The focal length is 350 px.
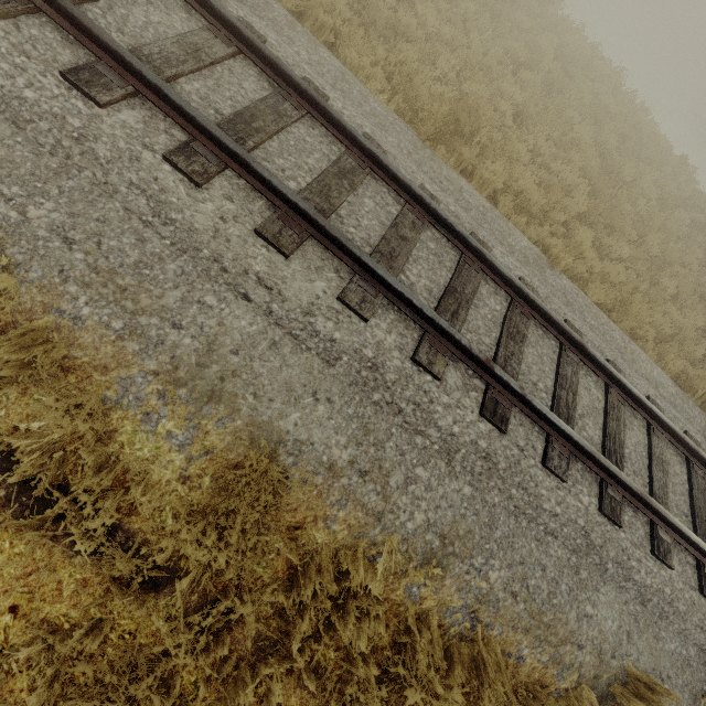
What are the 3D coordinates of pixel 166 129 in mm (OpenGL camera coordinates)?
(-1744, 2084, -3293)

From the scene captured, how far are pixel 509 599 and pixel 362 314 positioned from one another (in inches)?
123

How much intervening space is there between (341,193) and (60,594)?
4.24 meters

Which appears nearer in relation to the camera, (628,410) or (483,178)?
(628,410)

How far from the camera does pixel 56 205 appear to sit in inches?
108

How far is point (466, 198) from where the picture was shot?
18.5ft

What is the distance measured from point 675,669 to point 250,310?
621cm

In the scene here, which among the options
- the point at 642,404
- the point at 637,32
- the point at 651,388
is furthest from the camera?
the point at 637,32

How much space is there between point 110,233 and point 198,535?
2467mm

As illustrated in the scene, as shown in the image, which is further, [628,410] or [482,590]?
[628,410]

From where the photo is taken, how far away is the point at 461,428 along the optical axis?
12.1 ft

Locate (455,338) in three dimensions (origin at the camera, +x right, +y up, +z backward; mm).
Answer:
(1093, 160, -3781)

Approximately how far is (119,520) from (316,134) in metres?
4.43

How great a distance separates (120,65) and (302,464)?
12.9ft

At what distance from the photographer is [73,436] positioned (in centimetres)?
241

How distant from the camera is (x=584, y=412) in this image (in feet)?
15.7

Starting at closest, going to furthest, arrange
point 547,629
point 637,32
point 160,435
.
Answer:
point 160,435 → point 547,629 → point 637,32

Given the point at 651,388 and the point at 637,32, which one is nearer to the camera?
the point at 651,388

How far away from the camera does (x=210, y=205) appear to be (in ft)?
10.6

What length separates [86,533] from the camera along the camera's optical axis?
2477 mm

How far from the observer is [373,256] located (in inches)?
153

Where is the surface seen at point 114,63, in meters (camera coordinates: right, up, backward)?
(-2.16, 2.61, -3.19)

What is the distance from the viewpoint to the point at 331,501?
3.03m
